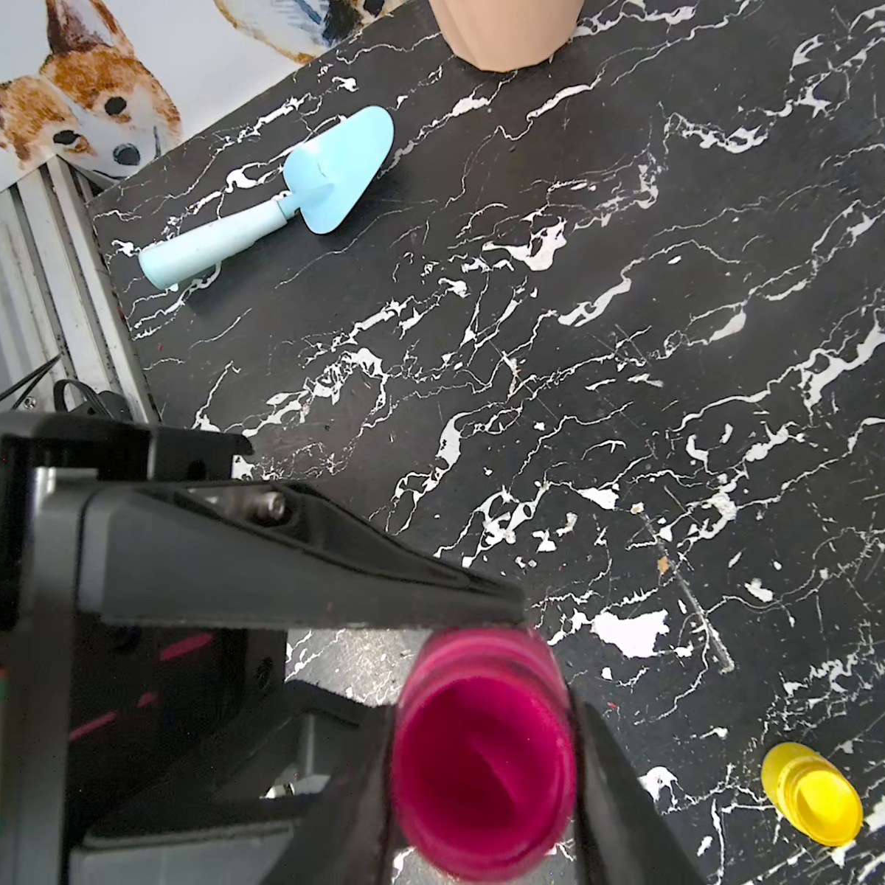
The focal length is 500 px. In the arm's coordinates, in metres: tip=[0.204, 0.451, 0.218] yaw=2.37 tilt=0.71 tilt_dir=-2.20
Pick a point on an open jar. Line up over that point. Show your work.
Open jar: pixel (479, 766)
Where the gripper would land: (489, 731)
Gap right in the image ≈ 0.000 m
Gap up in the image ≈ -0.003 m
Image right, in the arm's axes = (cos(yaw), sin(yaw)) = (cos(2.37), sin(2.37)) = (-0.717, 0.697)
Image up, in the arm's axes = (-sin(yaw), cos(yaw)) = (-0.697, -0.717)
Move = gap right · image right + gap up · image up = 0.000 · (-0.717, 0.697) + (-0.003) · (-0.697, -0.717) = (0.002, 0.002) m
Goal = tip + move = (0.204, 0.451) + (0.002, 0.002) = (0.206, 0.453) m
Length of the move = √(0.002² + 0.002²) = 0.003 m
Already lined up (within 0.02 m)? 0.003 < 0.02, so yes
